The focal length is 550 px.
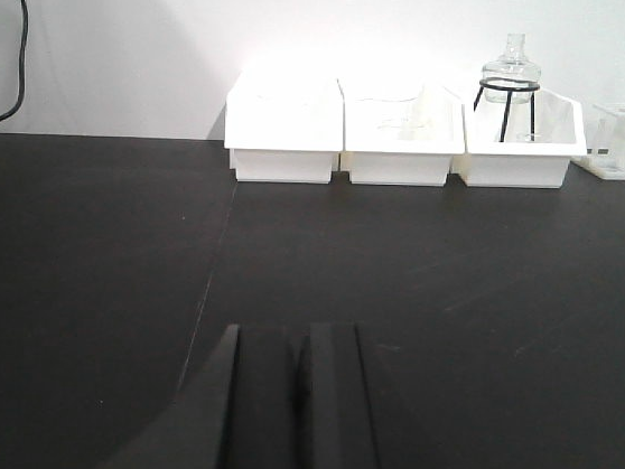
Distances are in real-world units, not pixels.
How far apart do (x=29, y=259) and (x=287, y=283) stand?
9.53 inches

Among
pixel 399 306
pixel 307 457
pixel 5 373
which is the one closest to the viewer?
pixel 307 457

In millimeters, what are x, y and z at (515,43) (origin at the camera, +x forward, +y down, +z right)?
(734, -252, 266)

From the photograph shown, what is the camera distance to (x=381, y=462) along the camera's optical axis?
0.076 meters

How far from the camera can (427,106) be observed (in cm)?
84.0

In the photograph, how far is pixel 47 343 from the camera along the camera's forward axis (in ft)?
1.307

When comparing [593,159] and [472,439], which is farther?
[593,159]

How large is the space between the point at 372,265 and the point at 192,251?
17.7cm

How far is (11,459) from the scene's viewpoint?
0.305 metres

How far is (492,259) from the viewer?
55.5 cm

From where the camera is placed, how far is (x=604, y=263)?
1.820ft

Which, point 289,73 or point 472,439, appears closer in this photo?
point 472,439

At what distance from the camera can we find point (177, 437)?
0.079 metres

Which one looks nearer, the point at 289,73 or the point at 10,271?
the point at 10,271

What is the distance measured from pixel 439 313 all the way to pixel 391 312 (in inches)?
1.56

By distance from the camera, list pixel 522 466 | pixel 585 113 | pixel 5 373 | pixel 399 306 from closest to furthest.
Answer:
pixel 522 466 → pixel 5 373 → pixel 399 306 → pixel 585 113

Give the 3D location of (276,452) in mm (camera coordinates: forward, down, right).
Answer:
(82, 32, -5)

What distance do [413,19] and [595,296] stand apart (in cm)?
52.0

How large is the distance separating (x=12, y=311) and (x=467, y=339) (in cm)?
35.4

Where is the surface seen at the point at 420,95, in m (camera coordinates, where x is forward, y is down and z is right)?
(0.867, -0.217, 0.168)

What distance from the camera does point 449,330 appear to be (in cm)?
43.9

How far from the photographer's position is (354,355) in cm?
10.1

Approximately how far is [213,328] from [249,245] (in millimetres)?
147
